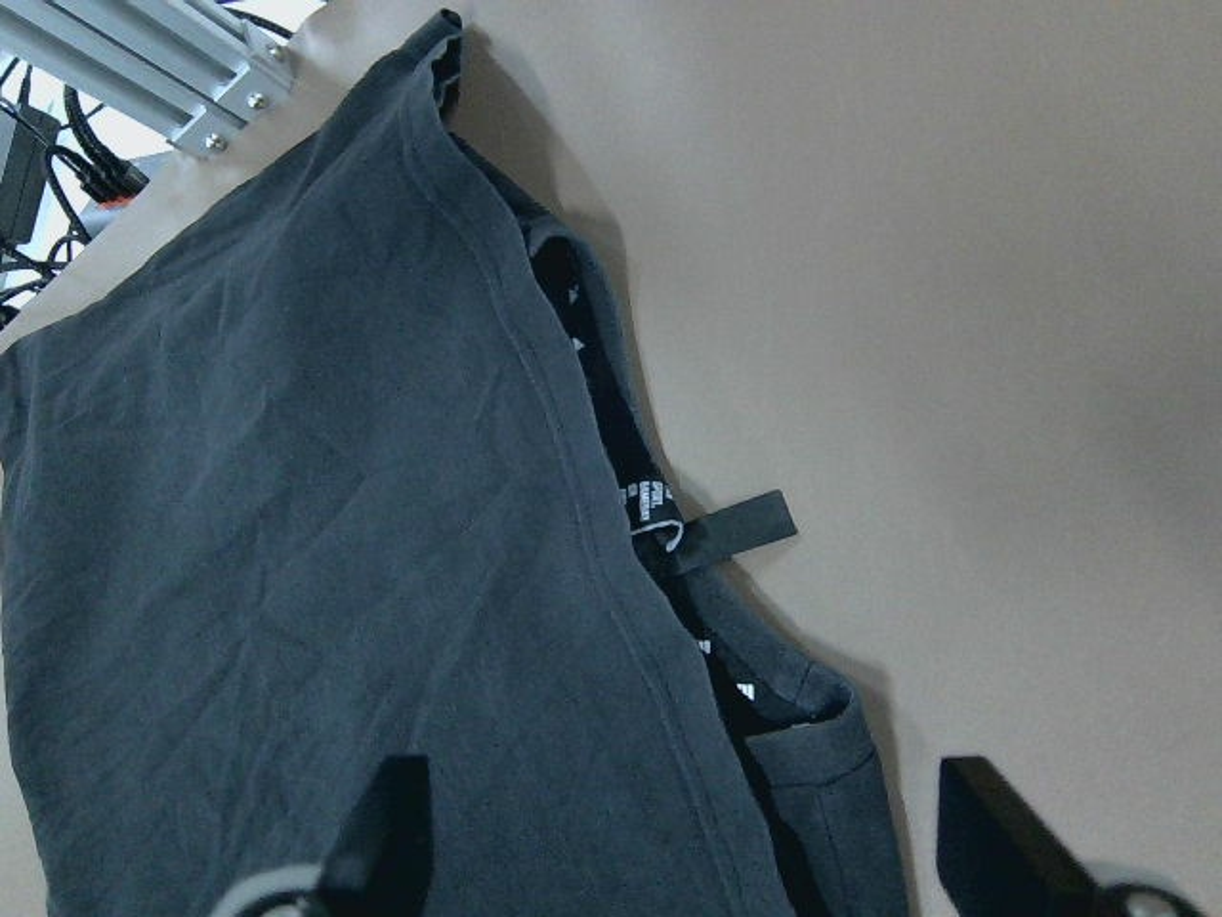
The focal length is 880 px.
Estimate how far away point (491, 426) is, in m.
0.34
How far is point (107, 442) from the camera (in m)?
0.46
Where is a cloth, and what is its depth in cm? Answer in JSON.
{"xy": [289, 480], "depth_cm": 38.7}
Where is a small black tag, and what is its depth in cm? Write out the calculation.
Position in the image: (736, 526)
Edges: (643, 563), (787, 512)
Apparent size = sqrt((787 - 643)**2 + (563 - 512)**2) = 153 px
Actual size ~ 5.0 cm
Distance from the camera = focal length * actual size / apparent size = 880 * 5.0 / 153 = 28.8 cm
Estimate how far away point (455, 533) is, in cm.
33.7
